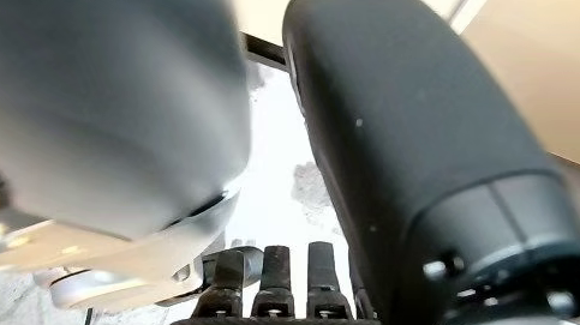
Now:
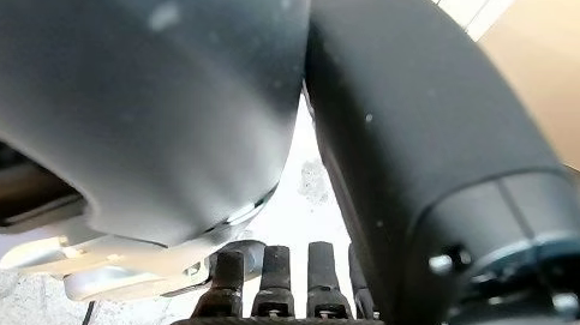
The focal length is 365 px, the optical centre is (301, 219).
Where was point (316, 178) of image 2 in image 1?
[310, 181]
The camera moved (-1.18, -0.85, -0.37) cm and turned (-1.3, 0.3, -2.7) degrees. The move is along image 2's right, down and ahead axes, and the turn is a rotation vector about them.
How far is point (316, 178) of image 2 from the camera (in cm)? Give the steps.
Same point in image 1: (310, 181)
Lens distortion: small
Without the rotation = (310, 181) rotated by (1.3, -0.3, 2.7) degrees = (310, 173)
Disparity in x = 310 − 316 = -6 px, too small to triangulate
Depth ≈ 59.4 cm
